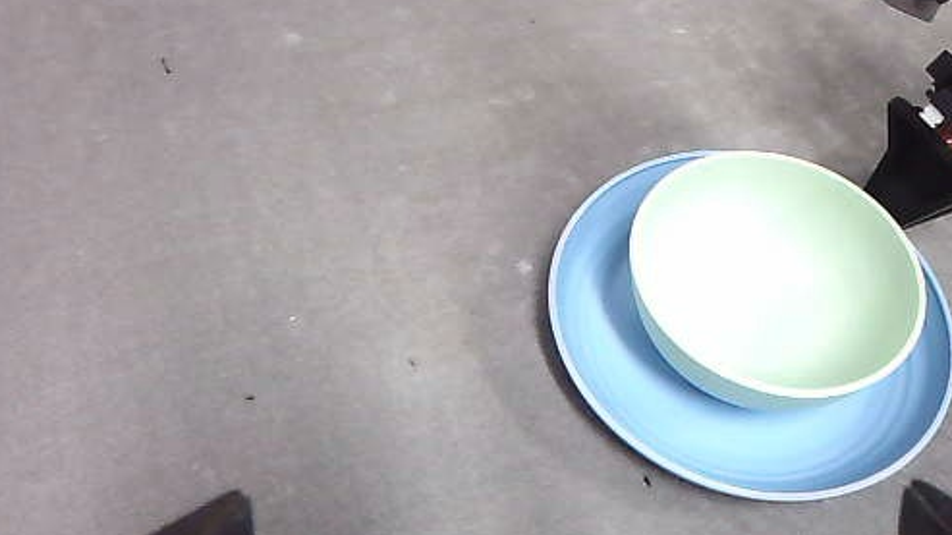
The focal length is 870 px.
(1) Determine the physical width of the green bowl. I need it in mm. No need to be exact.
Solution: 137 millimetres.
(2) camera to the blue plate distance pls
I need it in mm. No need to be exact.
Solution: 406 millimetres.
